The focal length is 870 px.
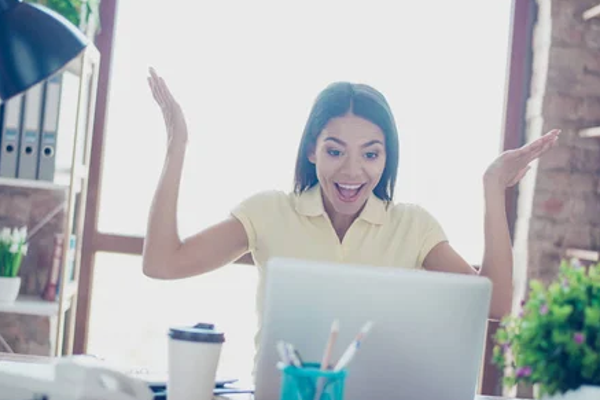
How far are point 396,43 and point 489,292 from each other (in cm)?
215

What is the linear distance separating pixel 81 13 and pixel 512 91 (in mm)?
1584

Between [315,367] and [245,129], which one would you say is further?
[245,129]

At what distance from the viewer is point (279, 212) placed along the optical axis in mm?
2017

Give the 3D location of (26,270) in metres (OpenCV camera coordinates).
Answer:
(-0.96, 0.25, 3.04)

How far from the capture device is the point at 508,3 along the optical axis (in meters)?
3.34

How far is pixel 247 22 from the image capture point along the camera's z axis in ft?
10.7

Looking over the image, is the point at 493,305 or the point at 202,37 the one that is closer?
the point at 493,305

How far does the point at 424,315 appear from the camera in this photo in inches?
49.2

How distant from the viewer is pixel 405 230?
2.03m

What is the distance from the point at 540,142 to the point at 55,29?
1.03 m

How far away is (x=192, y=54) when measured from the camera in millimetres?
3233

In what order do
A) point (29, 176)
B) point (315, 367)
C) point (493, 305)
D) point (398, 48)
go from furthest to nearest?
point (398, 48)
point (29, 176)
point (493, 305)
point (315, 367)

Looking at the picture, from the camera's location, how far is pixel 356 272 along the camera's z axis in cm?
124

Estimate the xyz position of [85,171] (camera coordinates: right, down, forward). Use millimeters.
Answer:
(-760, -102, 3084)

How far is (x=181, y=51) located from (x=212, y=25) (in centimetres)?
15

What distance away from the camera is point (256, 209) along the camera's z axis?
201 centimetres

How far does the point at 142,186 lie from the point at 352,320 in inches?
82.4

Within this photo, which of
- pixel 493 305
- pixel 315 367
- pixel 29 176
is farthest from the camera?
pixel 29 176

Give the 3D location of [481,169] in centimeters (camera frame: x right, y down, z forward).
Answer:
(68, -11, 331)

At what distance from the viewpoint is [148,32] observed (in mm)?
3240

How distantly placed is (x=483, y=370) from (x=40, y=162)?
69.5 inches

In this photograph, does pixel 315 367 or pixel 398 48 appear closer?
pixel 315 367
